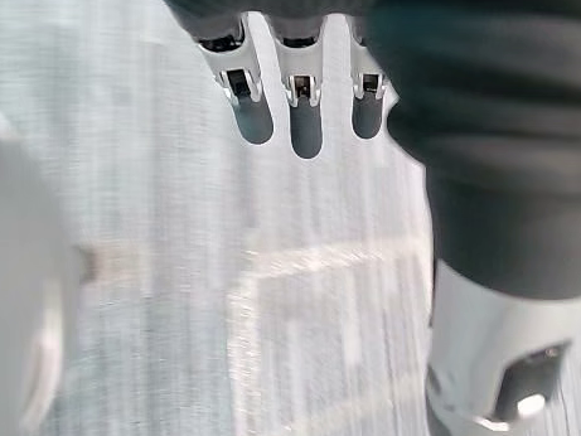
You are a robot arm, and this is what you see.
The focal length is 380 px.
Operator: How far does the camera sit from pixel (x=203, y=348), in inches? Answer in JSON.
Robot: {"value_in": 22}
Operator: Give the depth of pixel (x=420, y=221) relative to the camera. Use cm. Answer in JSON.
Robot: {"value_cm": 78}
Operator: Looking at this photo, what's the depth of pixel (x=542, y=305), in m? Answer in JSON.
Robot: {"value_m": 0.07}
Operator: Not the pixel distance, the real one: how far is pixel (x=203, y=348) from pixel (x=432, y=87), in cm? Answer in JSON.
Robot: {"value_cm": 57}
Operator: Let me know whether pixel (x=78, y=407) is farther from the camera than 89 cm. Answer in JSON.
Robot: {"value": false}
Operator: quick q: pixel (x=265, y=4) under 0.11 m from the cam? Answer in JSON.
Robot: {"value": true}
